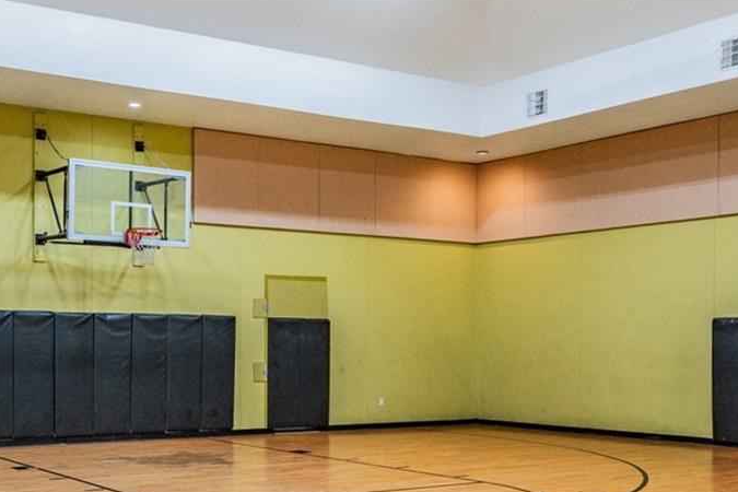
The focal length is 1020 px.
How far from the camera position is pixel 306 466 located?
35.6 feet

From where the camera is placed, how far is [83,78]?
459 inches

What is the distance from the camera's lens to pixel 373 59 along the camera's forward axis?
14.1 m

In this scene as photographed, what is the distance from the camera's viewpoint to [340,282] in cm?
1591

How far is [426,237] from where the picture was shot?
1710 centimetres

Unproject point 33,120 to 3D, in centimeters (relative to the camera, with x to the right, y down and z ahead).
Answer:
(-437, -164, 1302)

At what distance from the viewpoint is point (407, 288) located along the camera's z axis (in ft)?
55.0

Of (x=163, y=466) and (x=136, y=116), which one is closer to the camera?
(x=163, y=466)

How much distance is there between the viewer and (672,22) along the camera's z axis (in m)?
13.1

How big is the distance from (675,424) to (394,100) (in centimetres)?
598

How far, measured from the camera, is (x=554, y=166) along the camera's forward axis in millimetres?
16730

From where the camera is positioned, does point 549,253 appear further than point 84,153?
Yes

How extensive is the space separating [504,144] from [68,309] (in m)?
7.17

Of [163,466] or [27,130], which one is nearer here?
[163,466]

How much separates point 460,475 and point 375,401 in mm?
5837

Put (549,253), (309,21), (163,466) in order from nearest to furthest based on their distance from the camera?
(163,466) < (309,21) < (549,253)

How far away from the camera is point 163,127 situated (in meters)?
14.3

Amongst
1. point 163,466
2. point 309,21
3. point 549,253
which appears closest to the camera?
point 163,466

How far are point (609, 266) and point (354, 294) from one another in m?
3.78

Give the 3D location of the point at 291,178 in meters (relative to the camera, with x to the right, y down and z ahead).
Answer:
(-1.20, -0.99, 15.47)

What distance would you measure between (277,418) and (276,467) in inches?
173

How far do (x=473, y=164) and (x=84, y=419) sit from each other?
8212 millimetres

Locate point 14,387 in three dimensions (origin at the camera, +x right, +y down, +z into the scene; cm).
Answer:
(-451, 179, 1241)
